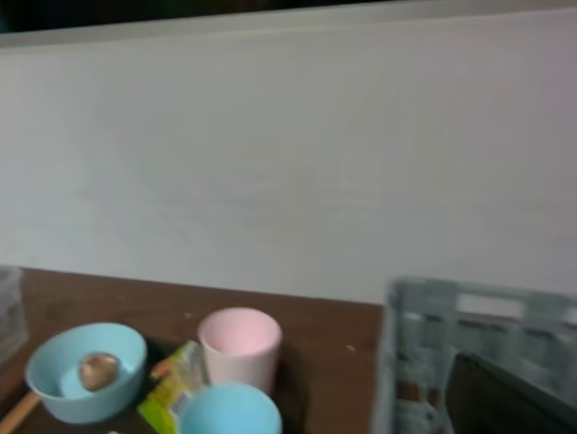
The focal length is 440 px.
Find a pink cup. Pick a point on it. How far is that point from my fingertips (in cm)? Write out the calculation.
Where the fingertips would meet: at (226, 390), depth ≈ 9.5 cm
Pink cup: at (239, 332), depth ≈ 44.7 cm
Forward = object depth − fingertip depth = 44.7 − 9.5 = 35.2 cm
Right of the fingertips ≈ 1.2 cm
Down from the fingertips ≈ 7.0 cm
Total distance = √(forward² + right² + down²) = √(35.2² + 1.2² + 7.0²) = 35.9 cm
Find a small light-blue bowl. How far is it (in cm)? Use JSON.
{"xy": [78, 406], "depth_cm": 40.2}
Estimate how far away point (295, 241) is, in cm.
59.8
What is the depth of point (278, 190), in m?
0.575
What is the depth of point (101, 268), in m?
0.715
